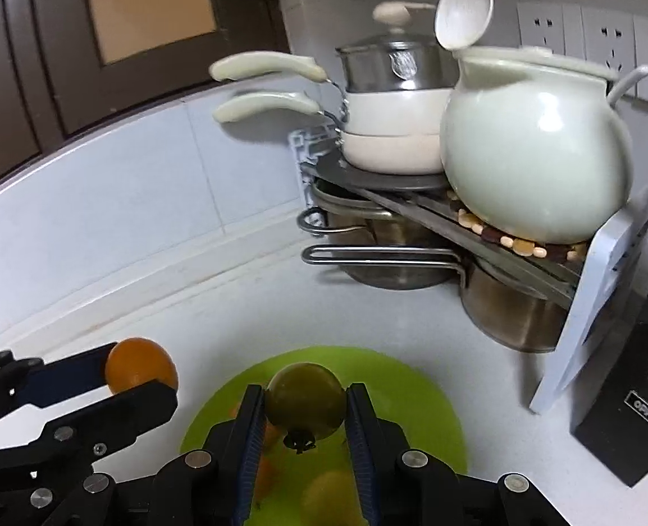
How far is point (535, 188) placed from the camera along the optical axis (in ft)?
0.589

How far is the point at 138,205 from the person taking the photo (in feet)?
1.349

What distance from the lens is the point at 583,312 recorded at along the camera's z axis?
0.526ft

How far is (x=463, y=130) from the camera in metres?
0.207

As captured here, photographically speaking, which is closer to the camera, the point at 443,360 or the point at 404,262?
the point at 443,360

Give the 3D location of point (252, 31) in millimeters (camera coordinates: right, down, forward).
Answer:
(-100, -357, 435)

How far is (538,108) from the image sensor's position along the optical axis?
15.8 centimetres

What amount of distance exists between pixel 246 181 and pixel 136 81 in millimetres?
227

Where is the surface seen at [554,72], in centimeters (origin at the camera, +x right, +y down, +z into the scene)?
(13.1, -11.2, 14.2)

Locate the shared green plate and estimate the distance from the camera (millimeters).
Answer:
[424,420], 239 millimeters

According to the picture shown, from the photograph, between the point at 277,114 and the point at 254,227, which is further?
the point at 254,227

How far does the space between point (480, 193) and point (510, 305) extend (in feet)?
0.397

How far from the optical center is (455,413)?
0.833 feet

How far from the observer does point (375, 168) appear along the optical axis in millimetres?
348

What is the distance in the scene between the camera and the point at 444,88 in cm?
29.7

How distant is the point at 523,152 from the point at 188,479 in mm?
219

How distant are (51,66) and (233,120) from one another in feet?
0.967

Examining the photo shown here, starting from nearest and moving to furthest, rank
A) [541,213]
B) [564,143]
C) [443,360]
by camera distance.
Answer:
[564,143] < [541,213] < [443,360]
